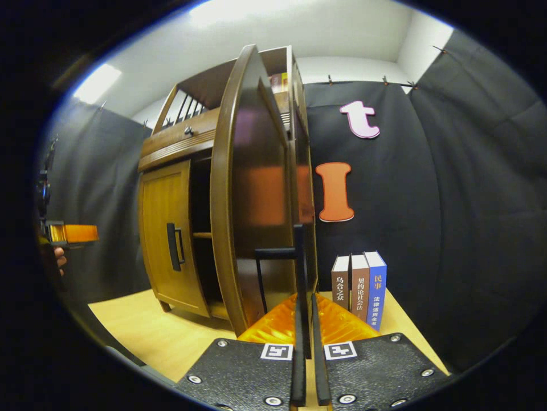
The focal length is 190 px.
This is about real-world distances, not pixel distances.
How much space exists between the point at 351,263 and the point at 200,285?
0.432 metres

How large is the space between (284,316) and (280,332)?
0.021 metres

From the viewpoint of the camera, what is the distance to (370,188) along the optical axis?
2.493 ft

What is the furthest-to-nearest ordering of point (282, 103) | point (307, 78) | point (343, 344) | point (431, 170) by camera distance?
point (307, 78) > point (431, 170) > point (282, 103) > point (343, 344)

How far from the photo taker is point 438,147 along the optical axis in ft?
1.964

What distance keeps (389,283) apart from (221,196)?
95.3 cm

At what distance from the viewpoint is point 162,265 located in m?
0.502

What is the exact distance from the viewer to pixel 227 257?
0.331 ft

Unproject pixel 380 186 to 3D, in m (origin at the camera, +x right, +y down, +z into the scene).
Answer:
(0.496, -0.105, 0.741)

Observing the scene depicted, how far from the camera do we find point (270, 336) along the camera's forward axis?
0.072m

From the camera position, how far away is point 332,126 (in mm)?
837

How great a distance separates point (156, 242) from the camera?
50.3cm

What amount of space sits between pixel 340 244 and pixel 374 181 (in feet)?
1.242

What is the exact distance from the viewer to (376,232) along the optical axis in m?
0.740

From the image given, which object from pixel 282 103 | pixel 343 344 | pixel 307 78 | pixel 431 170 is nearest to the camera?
pixel 343 344

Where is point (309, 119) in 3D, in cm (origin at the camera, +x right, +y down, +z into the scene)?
(17.8, -53.4, 88.5)

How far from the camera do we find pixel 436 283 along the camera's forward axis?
1.881 feet

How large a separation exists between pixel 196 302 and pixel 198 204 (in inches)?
13.71

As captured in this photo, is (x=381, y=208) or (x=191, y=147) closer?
(x=191, y=147)

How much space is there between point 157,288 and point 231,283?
68.4cm

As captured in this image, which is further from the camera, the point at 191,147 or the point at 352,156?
the point at 352,156

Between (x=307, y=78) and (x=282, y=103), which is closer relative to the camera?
(x=282, y=103)

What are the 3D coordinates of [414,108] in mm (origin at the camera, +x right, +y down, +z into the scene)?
(788, -668, 676)
